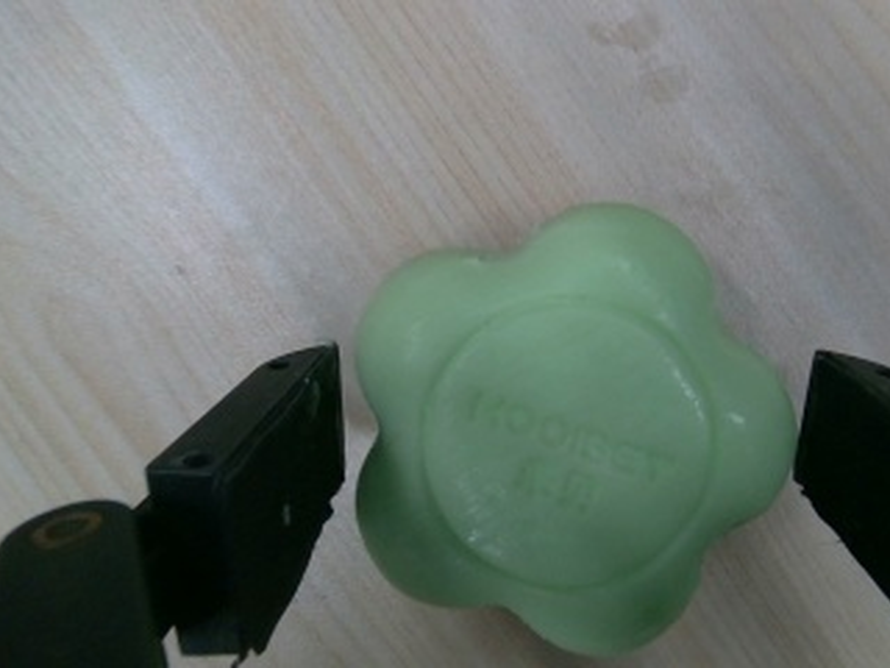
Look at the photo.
Grasp planning: width of the green flower-shaped soap? In millimetres, please. Approximately 59 mm.
